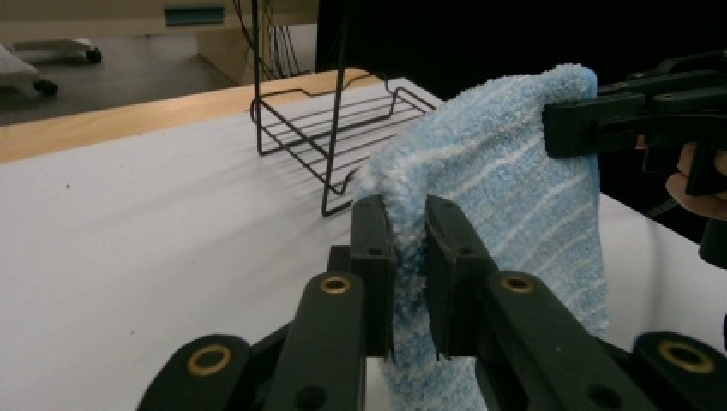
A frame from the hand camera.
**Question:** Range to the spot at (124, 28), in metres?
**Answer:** 1.204 metres or so.

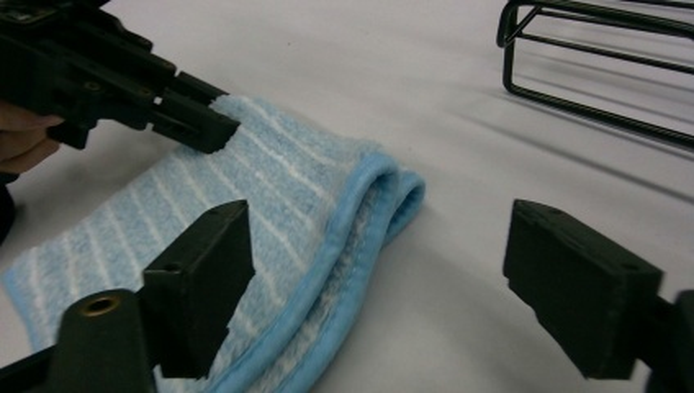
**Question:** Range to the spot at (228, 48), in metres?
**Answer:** 0.290 metres or so.

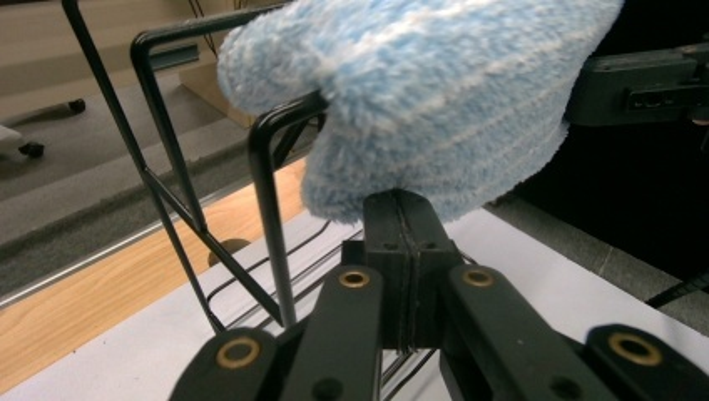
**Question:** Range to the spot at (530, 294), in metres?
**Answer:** 0.355 metres or so.

